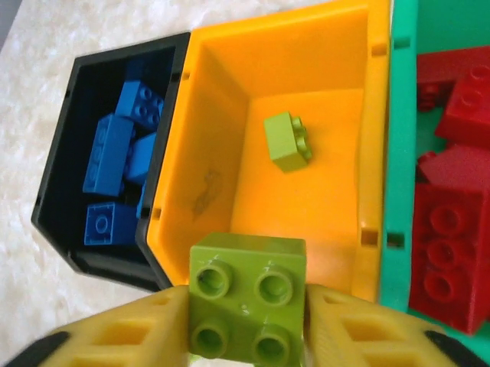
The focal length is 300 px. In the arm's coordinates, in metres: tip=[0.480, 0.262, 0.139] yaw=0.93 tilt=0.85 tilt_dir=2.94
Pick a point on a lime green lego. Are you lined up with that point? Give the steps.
Lime green lego: at (247, 278)
Spot straight below the gripper: (247, 300)
Gap right in the picture ≈ 0.007 m
Gap up in the picture ≈ 0.006 m
Picture right, in the arm's axes = (cos(yaw), sin(yaw)) = (cos(0.93), sin(0.93)) = (0.598, 0.802)
Picture up, in the arm's axes = (-sin(yaw), cos(yaw)) = (-0.802, 0.598)
Move = gap right · picture right + gap up · picture up = 0.007 · (0.598, 0.802) + 0.006 · (-0.802, 0.598) = (-0.001, 0.009) m
Target = tip + move = (0.480, 0.262) + (-0.001, 0.009) = (0.479, 0.271) m
Distance to move = √((-0.001)² + 0.009²) = 0.009 m
Lined up (within 0.02 m)? 0.009 < 0.02, so yes
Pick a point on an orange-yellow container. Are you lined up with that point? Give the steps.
Orange-yellow container: at (311, 63)
Spot straight below the gripper: (247, 300)
Gap right in the picture ≈ 0.011 m
Gap up in the picture ≈ 0.143 m
Picture right, in the arm's axes = (cos(yaw), sin(yaw)) = (cos(0.93), sin(0.93)) = (0.598, 0.802)
Picture up, in the arm's axes = (-sin(yaw), cos(yaw)) = (-0.802, 0.598)
Move = gap right · picture right + gap up · picture up = 0.011 · (0.598, 0.802) + 0.143 · (-0.802, 0.598) = (-0.108, 0.094) m
Target = tip + move = (0.480, 0.262) + (-0.108, 0.094) = (0.372, 0.356) m
Distance to move = √((-0.108)² + 0.094²) = 0.143 m
Lined up (within 0.02 m)? 0.143 ≥ 0.02, so no
